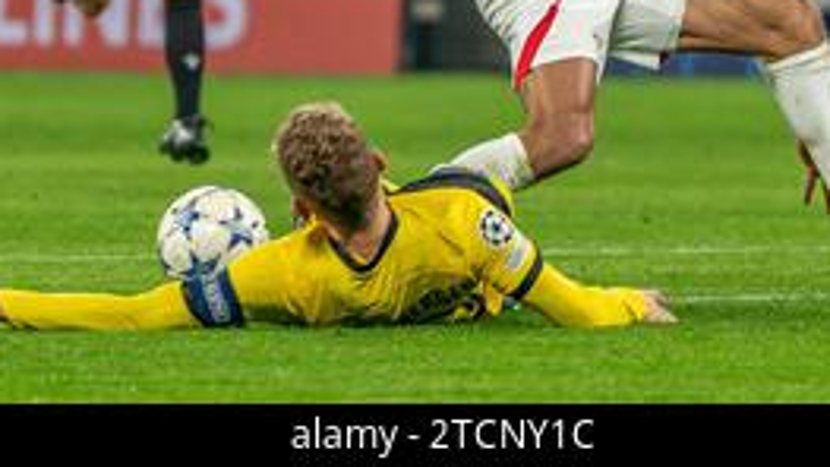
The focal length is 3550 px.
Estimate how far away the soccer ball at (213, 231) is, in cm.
950.0
